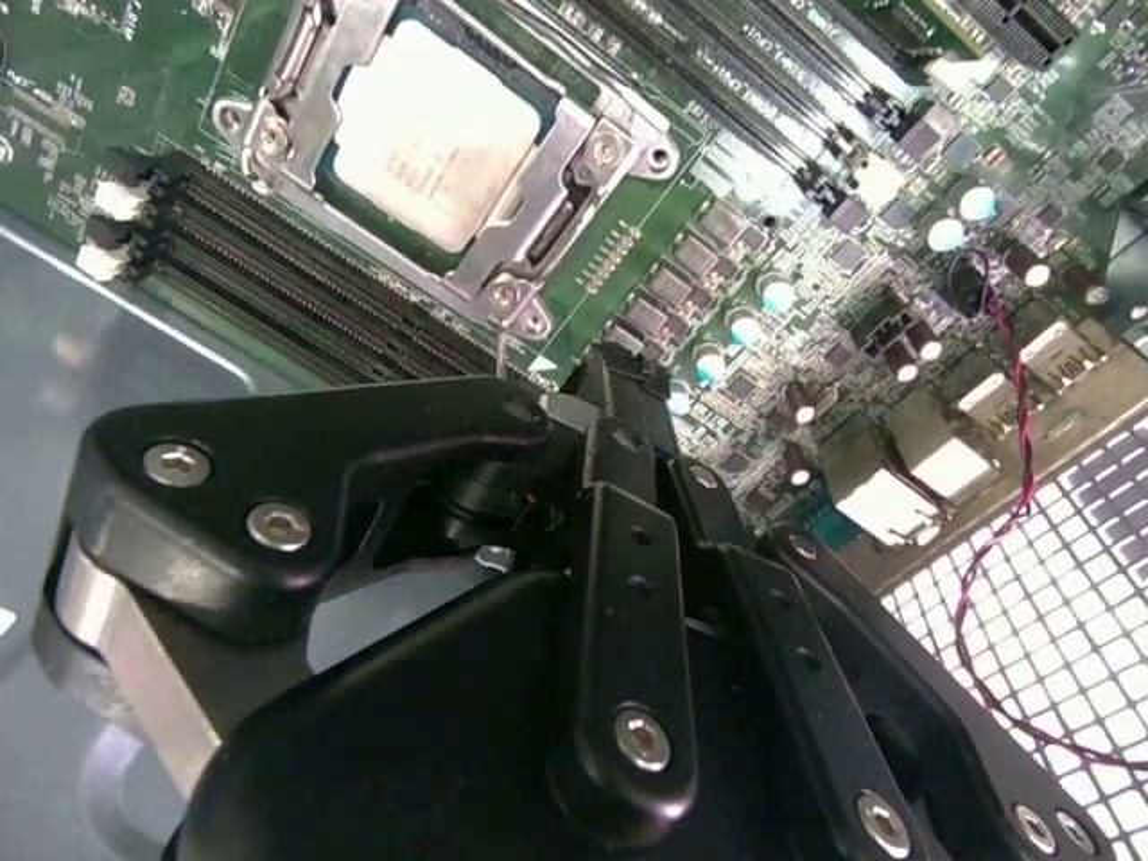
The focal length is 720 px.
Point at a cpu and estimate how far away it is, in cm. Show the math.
Pixel: (436, 135)
Edges: (349, 80), (503, 188)
Apparent size = √((503 − 349)² + (188 − 80)²) = 188 px
Actual size ≈ 4.3 cm
Distance from the camera = focal length × actual size ÷ apparent size = 720 × 4.3 ÷ 188 = 16.5 cm
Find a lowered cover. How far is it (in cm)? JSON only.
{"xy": [318, 119], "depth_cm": 17.1}
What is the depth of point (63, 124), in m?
0.186
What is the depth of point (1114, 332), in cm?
17.5
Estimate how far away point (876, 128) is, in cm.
16.0
